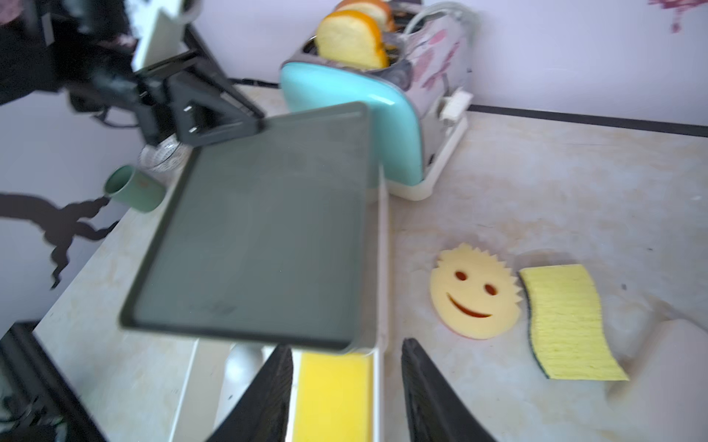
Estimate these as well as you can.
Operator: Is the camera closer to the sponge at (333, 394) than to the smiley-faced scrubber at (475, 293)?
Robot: Yes
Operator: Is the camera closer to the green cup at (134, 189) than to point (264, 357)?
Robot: No
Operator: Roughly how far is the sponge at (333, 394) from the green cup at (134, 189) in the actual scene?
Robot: 58.6cm
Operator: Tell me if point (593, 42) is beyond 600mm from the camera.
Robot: No
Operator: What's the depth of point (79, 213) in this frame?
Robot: 59.3cm
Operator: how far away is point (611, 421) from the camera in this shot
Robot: 25.2cm
